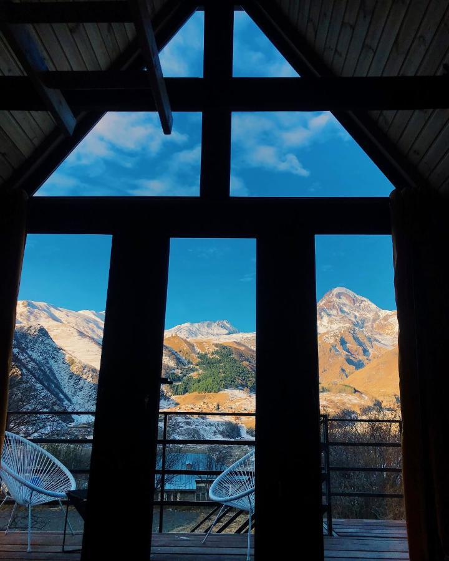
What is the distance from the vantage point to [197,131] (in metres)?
2.97

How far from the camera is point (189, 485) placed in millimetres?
2633

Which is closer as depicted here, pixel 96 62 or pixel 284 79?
pixel 284 79

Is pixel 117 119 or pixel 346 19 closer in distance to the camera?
pixel 346 19

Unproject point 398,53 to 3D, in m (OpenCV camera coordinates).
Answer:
(0.97, -1.27, 2.39)

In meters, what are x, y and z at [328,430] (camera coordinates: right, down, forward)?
(0.64, 0.91, 2.61)

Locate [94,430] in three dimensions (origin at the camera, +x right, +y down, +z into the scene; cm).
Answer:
(-75, 87, 248)

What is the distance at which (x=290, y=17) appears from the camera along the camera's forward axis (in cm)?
292

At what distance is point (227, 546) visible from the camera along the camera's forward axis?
2.63 m

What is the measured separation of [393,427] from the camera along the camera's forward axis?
2.55 meters

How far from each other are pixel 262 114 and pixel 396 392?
2044 millimetres

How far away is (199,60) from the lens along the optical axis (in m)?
3.00

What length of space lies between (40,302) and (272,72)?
7.20 ft

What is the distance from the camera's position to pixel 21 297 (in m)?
2.73

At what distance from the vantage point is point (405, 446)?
2309mm

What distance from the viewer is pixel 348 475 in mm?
2537

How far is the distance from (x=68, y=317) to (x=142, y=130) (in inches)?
54.0

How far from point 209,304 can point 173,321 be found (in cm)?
26

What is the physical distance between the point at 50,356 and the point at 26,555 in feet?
3.74

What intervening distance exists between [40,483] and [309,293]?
2142 millimetres
